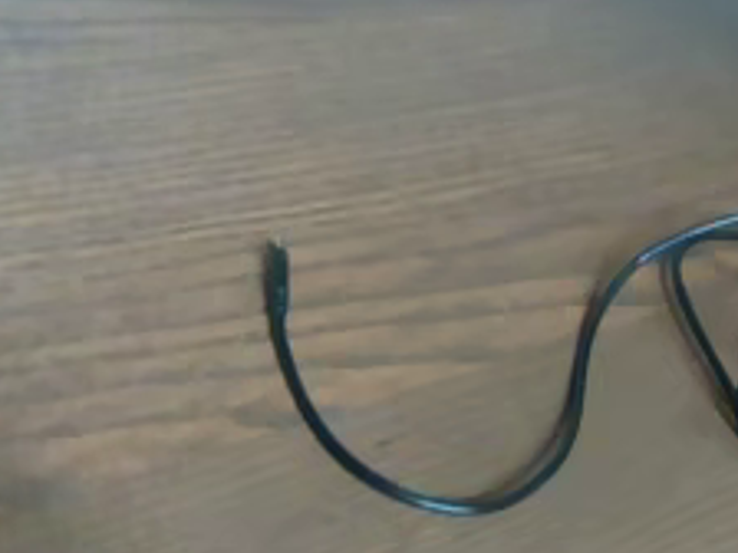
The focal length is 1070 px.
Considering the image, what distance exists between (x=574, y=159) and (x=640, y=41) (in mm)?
116

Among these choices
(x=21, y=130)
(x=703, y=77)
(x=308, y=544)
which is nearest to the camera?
(x=308, y=544)

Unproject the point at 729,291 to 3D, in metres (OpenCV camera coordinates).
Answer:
(0.165, 0.007, 0.484)

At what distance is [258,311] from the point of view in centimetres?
39.7

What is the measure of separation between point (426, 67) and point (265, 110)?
3.58 inches

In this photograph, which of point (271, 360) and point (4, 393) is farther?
point (271, 360)

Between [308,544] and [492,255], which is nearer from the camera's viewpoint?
[308,544]

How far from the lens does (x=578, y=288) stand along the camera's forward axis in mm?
455

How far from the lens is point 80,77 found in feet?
1.44

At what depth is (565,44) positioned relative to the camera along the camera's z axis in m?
0.56

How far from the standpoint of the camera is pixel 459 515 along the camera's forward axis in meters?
0.37

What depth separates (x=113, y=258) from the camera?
392 mm

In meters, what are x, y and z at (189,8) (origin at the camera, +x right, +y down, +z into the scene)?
(-0.077, -0.115, 0.484)

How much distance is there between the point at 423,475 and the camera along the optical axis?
14.77 inches

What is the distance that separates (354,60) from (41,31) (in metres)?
0.14

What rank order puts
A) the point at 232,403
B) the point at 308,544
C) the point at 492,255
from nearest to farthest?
the point at 308,544, the point at 232,403, the point at 492,255

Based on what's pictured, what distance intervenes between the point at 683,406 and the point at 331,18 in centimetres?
23.8

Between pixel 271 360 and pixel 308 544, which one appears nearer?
pixel 308 544

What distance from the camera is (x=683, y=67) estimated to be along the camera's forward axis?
0.58 m

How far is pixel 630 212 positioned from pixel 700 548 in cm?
16.7

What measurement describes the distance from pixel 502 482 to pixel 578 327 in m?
0.09

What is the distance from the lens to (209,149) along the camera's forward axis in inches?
17.23

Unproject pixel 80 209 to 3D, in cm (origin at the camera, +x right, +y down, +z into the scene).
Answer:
(-10.5, -2.4, 40.0)
